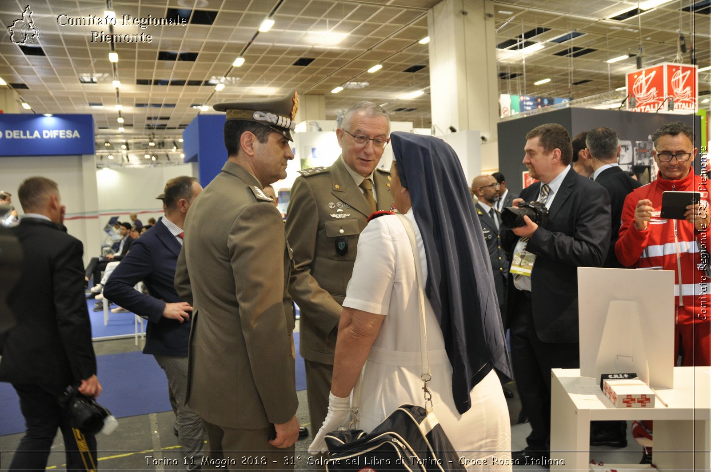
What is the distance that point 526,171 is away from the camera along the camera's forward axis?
637 centimetres

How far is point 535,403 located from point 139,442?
225 centimetres

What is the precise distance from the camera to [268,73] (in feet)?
39.7

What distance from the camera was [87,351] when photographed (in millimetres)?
1751

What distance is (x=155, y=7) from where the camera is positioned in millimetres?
7117

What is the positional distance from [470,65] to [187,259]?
25.9ft

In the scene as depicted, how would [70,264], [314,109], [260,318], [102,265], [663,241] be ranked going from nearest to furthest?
1. [260,318]
2. [70,264]
3. [102,265]
4. [663,241]
5. [314,109]

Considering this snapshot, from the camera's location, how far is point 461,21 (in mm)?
8328

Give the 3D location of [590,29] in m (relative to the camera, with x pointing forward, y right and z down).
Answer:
(10.36, 4.84, -4.27)

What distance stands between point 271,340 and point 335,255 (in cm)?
69

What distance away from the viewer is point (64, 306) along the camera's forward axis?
1676 millimetres

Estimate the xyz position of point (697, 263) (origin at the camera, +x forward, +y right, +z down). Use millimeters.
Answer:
(2227, 1516, 120)

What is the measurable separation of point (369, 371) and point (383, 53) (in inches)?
423

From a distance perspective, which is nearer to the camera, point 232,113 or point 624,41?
point 232,113

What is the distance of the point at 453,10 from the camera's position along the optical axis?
27.0ft

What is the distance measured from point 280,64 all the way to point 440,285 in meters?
11.1

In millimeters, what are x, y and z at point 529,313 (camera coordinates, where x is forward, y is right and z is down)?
(2627, 912, 404)

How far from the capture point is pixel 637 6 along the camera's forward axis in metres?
9.21

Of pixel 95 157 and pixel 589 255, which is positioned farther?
pixel 589 255

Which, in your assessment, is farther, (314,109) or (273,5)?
(314,109)

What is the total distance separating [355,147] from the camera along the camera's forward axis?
2105mm

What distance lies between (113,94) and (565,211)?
512 inches

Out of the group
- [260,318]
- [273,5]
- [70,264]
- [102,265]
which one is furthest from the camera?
[273,5]
